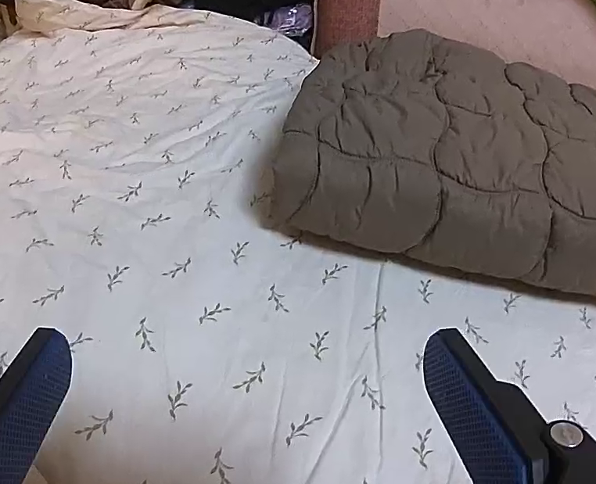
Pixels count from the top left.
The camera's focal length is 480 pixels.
Q1. Tell me the distance from the viewpoint to pixel (463, 30).
(A) 15.0 inches
(B) 26.6 inches
A1. B

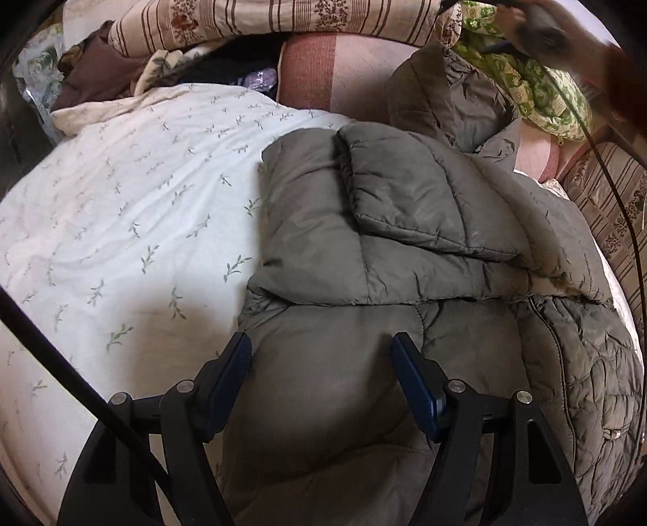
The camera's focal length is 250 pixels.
Q2. Tell me the distance from the viewpoint to pixel (491, 330).
(A) 5.4 inches
(B) 2.8 inches
A2. A

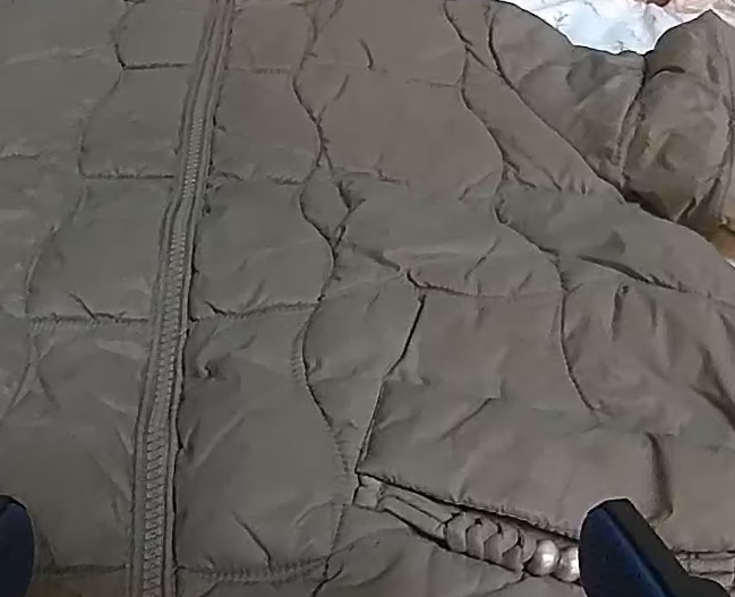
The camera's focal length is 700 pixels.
Q3. Tell me the distance from the viewpoint to pixel (94, 39).
(A) 48.1 inches
(B) 27.2 inches
(C) 15.3 inches
(D) 8.7 inches
A3. C

